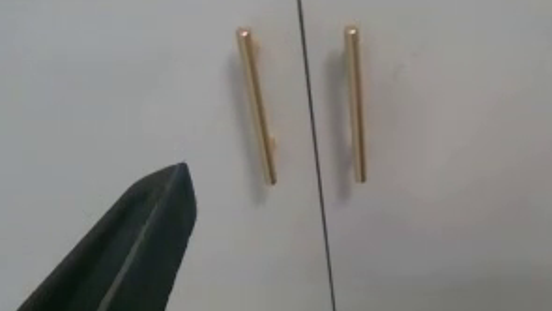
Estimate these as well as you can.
Going by depth from the camera, is the spot at (8, 32) the nearer one relative to the spot at (15, 177)? -> yes
Which is the more faraway one, the spot at (305, 291) or the spot at (536, 180)? -> The spot at (305, 291) is more distant.
Say the depth of the spot at (496, 255). -> The spot at (496, 255) sits about 0.628 m away.
From this vantage point, how far off is the spot at (23, 21)? -> 0.502 m, roughly.
depth from camera for the spot at (176, 85) -> 0.527 m.
From the spot at (536, 180), how far is the spot at (23, 21)? -> It comes to 0.457 m.
